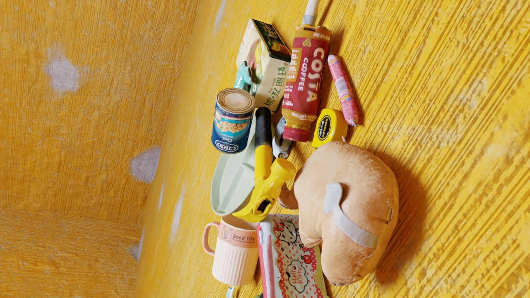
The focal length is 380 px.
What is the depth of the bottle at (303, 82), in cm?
59.0
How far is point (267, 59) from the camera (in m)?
0.79
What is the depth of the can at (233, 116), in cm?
73.4
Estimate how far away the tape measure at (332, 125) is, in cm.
51.8
